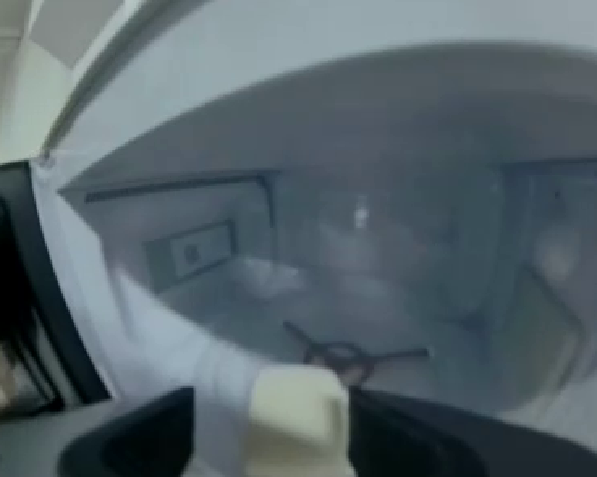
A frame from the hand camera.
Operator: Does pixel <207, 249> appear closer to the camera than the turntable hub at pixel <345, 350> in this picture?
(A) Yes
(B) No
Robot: (B) No
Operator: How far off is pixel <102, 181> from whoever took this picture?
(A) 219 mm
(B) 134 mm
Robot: (B) 134 mm
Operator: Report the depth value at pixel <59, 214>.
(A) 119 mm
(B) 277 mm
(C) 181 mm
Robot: (A) 119 mm
